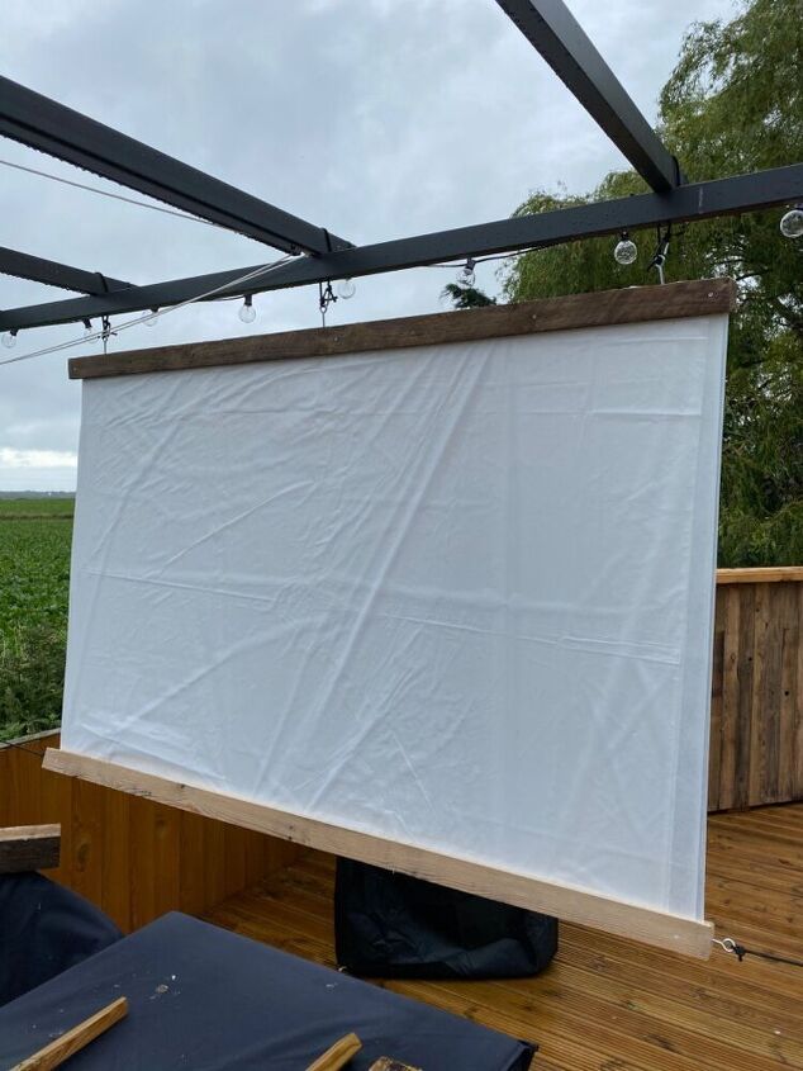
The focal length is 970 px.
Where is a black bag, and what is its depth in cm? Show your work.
Position in the image: (431, 929)
Edges: (335, 911), (555, 952)
Size in the image = √((555 - 335)² + (952 - 911)²) = 224 px
Real size ≈ 70.1 cm
Distance = focal length · real size / size in the image = 970 · 70.1 / 224 = 303.6 cm
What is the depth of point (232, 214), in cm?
272.5
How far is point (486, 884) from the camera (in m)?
1.980
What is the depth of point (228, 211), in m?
2.715
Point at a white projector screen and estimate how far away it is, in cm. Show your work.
Position in the image: (417, 592)
Edges: (77, 546), (711, 638)
Size in the image = √((711 - 77)² + (638 - 546)²) = 641 px
Real size ≈ 137.0 cm
Distance = focal length · real size / size in the image = 970 · 137.0 / 641 = 207.3 cm
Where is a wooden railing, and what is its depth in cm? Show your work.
Position in the image: (756, 688)
Edges: (751, 805), (761, 569)
Size in the image = √((761 - 751)² + (805 - 569)²) = 236 px
Real size ≈ 109.3 cm
Distance = focal length · real size / size in the image = 970 · 109.3 / 236 = 449.2 cm
